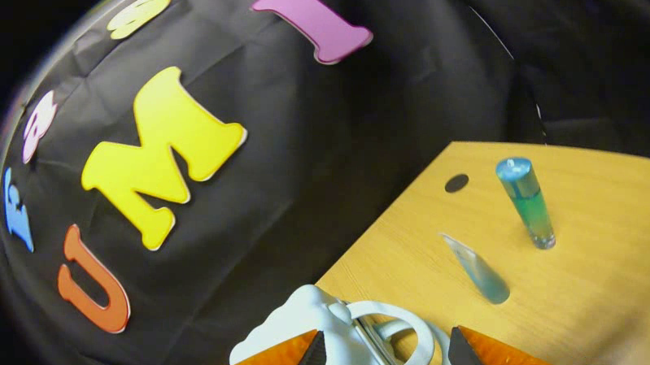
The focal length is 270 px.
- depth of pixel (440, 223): 38 cm.
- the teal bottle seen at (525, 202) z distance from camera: 18 cm.
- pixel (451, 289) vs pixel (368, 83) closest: Pixel (451, 289).
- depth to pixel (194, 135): 43 cm.
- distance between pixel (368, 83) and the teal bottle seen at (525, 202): 41 cm.
